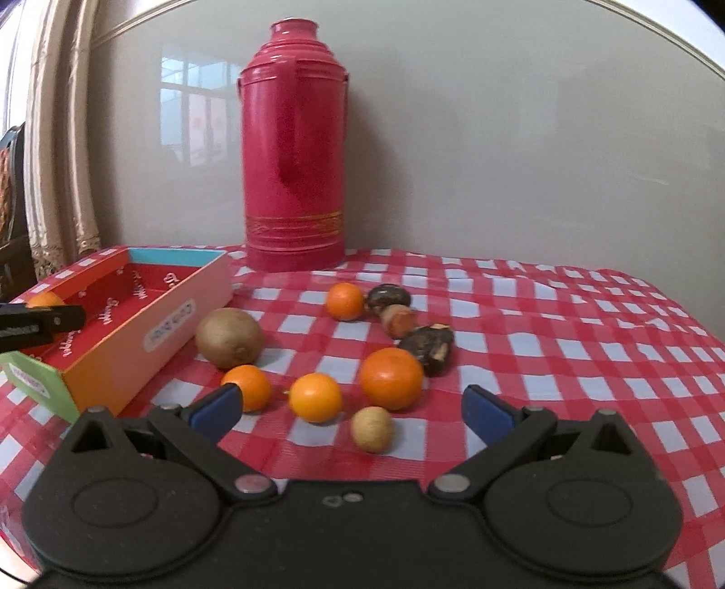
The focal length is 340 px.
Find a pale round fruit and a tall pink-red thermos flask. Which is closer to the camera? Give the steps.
Pale round fruit: pixel (371, 426), depth: about 18.4 cm
Tall pink-red thermos flask: pixel (293, 86), depth: about 32.0 cm
Depths: 18.4 < 32.0
Closer to the camera: pale round fruit
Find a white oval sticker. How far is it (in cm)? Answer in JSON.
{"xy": [162, 332], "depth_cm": 25.4}
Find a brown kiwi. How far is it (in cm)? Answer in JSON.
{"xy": [230, 338], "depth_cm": 24.7}
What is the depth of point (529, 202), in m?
0.50
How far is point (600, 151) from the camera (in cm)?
42.8
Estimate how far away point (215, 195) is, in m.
0.59
